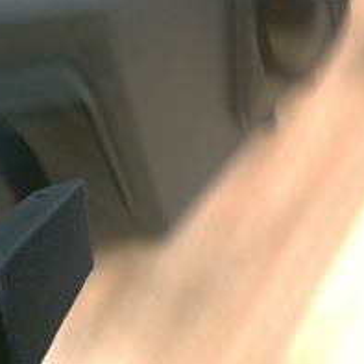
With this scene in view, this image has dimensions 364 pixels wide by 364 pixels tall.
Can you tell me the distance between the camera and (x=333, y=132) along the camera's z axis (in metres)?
0.228

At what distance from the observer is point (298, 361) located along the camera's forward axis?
16.3cm

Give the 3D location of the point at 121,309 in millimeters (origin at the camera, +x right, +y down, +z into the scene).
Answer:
(-28, 60, 189)

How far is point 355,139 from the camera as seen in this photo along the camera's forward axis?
222 millimetres

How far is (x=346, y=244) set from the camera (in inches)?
7.40

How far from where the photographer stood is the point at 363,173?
0.209 m

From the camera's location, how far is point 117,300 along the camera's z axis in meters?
0.192

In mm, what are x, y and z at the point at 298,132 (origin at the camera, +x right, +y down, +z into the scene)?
(69, -29, 232)

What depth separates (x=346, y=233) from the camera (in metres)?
0.191

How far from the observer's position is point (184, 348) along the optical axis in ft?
0.573

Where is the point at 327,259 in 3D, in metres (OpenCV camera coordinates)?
(0.070, 0.037, 0.186)

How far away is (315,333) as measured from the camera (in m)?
0.168
